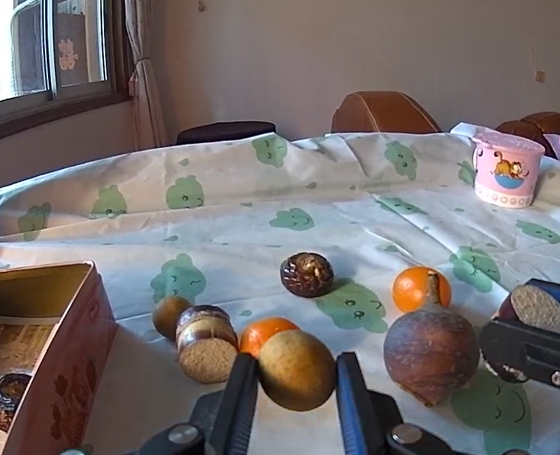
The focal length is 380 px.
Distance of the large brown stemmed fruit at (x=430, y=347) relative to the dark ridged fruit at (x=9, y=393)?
20.4 cm
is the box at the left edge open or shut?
it's open
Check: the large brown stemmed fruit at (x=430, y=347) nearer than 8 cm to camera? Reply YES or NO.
NO
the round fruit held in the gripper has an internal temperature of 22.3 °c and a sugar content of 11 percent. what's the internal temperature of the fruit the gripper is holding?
its internal temperature is 22.3 °c.
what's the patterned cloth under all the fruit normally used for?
it's used to cover a table and keep the surface clean.
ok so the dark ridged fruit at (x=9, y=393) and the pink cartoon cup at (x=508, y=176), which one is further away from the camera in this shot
the pink cartoon cup
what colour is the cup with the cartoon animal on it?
mostly pink
